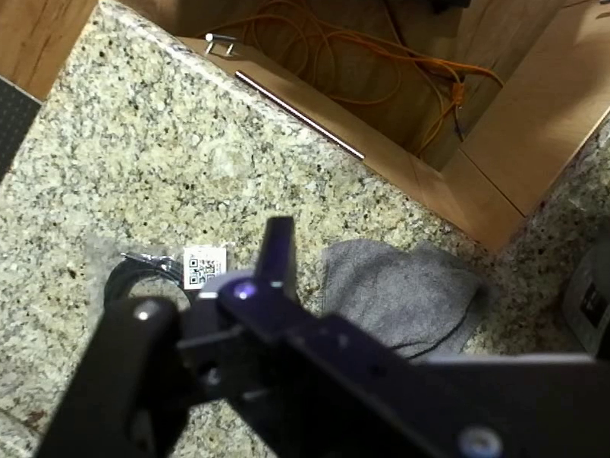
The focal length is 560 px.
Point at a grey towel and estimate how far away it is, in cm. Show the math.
Location: (407, 295)
Opposite edges: (327, 247), (473, 331)
Size in pixels = √((473 − 327)² + (331 − 247)²) = 168 px
Actual size ≈ 21.2 cm
Depth = focal length × actual size ÷ size in pixels = 560 × 21.2 ÷ 168 = 70.7 cm
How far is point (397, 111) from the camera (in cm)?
154.8
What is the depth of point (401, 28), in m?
1.477
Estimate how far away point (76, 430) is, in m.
0.079
